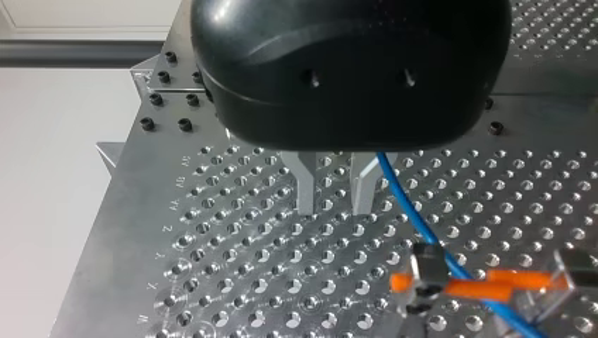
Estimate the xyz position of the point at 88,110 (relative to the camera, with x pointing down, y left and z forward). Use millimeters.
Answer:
(-68, 204, 408)

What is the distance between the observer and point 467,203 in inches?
11.43

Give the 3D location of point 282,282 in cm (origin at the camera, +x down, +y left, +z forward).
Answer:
(5.9, 1.2, 25.3)

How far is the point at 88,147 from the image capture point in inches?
14.69

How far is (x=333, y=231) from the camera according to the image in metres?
0.276

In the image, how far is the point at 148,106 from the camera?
0.355 meters

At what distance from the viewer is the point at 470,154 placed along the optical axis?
0.321 m

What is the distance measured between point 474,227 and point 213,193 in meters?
0.175

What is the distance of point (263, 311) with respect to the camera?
0.796ft

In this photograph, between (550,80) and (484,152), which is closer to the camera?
(484,152)

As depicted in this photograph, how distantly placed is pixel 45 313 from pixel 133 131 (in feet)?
0.465

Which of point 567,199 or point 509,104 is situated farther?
point 509,104

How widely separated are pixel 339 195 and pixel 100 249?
15.8 cm

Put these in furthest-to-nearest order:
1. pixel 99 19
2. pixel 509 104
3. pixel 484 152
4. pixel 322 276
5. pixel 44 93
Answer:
pixel 99 19 > pixel 44 93 > pixel 509 104 > pixel 484 152 > pixel 322 276

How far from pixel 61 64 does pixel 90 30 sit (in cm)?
142.5

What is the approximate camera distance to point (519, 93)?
1.196 feet

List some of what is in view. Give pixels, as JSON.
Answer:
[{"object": "clear clip", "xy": [423, 280]}]

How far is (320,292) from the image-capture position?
0.249m
